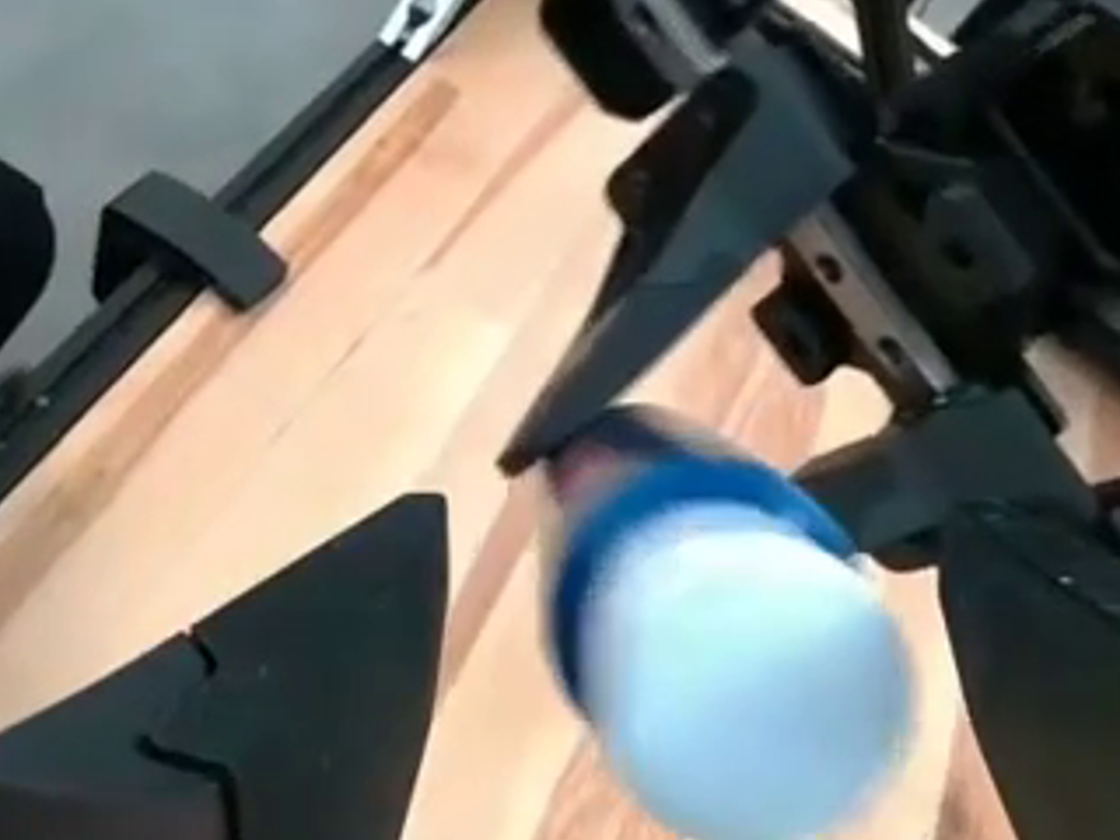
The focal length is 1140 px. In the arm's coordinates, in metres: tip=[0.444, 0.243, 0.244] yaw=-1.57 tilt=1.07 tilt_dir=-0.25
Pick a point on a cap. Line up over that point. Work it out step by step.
Cap: at (694, 631)
Spot straight below the gripper: (700, 540)
Gap right in the picture ≈ -0.006 m
Gap up in the picture ≈ -0.013 m
Picture right, in the arm's axes = (cos(yaw), sin(yaw)) = (cos(-1.57), sin(-1.57)) = (0.001, -1.000)
Picture up, in the arm's axes = (-sin(yaw), cos(yaw)) = (1.000, 0.001)
Move = gap right × picture right + gap up × picture up = -0.006 × (0.001, -1.000) + (-0.013) × (1.000, 0.001) = (-0.013, 0.006) m
Target = tip + move = (0.444, 0.243) + (-0.013, 0.006) = (0.431, 0.249) m
Distance to move = √((-0.013)² + 0.006²) = 0.014 m
Lined up before the move (within 0.02 m)? 0.014 < 0.02, so yes
